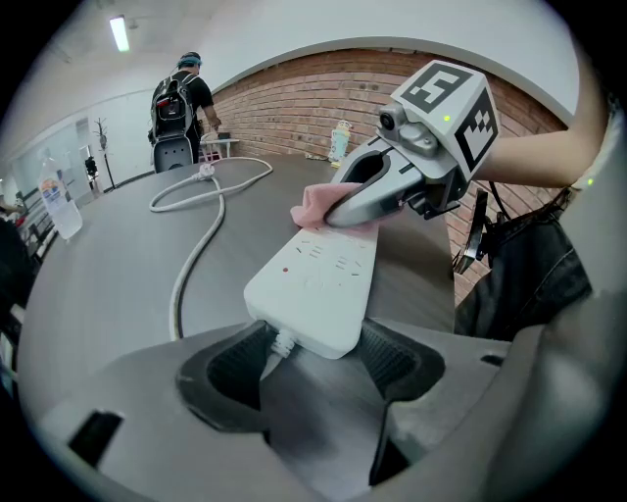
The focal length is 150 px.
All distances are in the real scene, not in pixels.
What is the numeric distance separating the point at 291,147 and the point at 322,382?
129.4 cm

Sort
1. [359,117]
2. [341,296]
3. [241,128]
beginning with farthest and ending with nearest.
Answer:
[241,128] → [359,117] → [341,296]

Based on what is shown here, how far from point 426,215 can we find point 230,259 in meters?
0.24

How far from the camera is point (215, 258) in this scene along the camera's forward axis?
146mm

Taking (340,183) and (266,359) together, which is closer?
(266,359)

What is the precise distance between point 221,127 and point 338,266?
264.0 centimetres

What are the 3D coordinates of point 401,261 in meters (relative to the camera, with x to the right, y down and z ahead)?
(0.126, 0.018, 0.195)

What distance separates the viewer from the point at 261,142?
47.27 inches

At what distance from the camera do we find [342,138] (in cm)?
63.8

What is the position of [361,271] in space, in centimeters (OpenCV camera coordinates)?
(4.3, 2.0, 12.8)

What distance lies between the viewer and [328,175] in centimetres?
48.9

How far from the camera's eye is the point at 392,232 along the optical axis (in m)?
0.25

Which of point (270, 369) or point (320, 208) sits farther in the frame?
point (320, 208)

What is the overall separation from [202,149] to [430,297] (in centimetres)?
220.1

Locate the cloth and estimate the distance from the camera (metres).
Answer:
(315, 207), 0.143 metres

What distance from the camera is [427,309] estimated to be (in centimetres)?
13.9

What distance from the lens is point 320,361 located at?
0.09 m

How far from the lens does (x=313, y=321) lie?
8.8 centimetres
